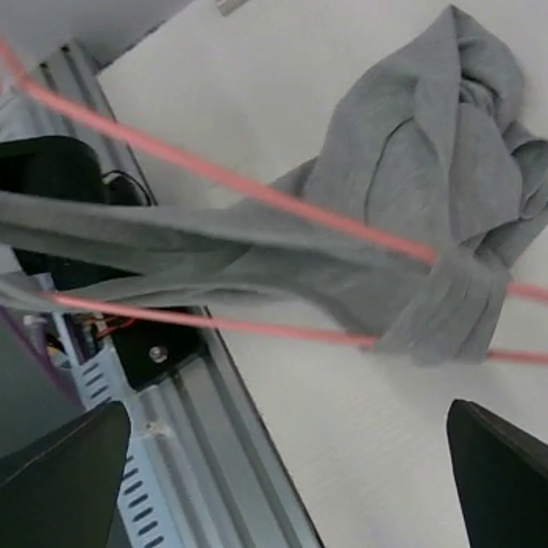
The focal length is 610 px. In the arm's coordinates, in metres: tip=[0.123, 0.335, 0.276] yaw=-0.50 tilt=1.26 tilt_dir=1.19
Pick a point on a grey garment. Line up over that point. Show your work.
Grey garment: at (464, 161)
Spot straight below the gripper: (437, 514)
Offset right in the picture ≈ 0.044 m
Offset up in the picture ≈ 0.212 m
Picture right, in the arm's axes = (cos(yaw), sin(yaw)) = (cos(-0.50), sin(-0.50)) = (0.878, -0.479)
Picture up, in the arm's axes = (-sin(yaw), cos(yaw)) = (0.479, 0.878)
Move = offset right × picture right + offset up × picture up = 0.044 × (0.878, -0.479) + 0.212 × (0.479, 0.878) = (0.140, 0.165) m
Target = tip + move = (0.123, 0.335) + (0.140, 0.165) = (0.263, 0.500) m
Length of the move = √(0.140² + 0.165²) = 0.216 m
Lined up already (within 0.02 m)? 0.216 ≥ 0.02, so no
